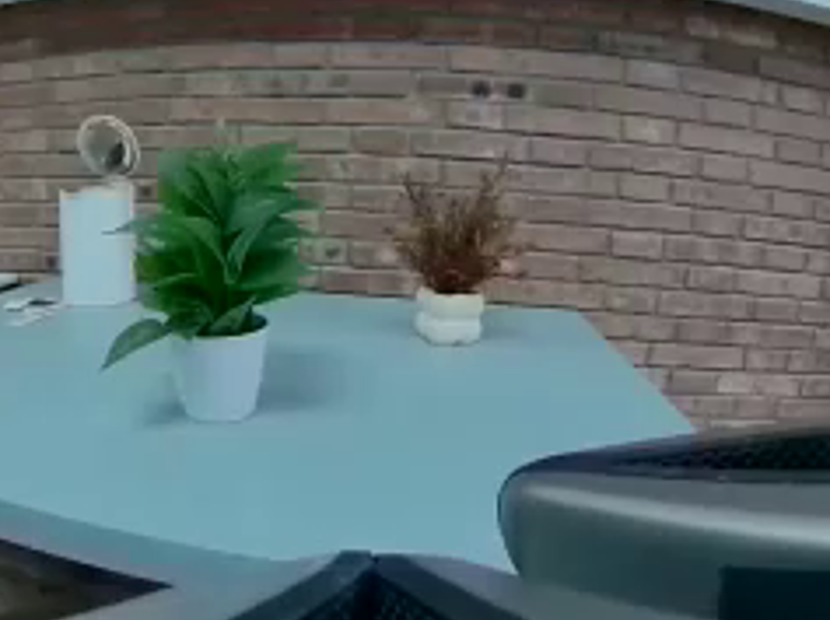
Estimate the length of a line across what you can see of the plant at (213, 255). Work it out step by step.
Physical span ≈ 15.3 cm
Opposite edges: (136, 252), (301, 260)
Apparent span = √((301 - 136)² + (260 - 252)²) = 165 px
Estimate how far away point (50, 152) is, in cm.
111.1
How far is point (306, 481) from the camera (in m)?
0.418
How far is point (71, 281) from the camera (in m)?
0.900
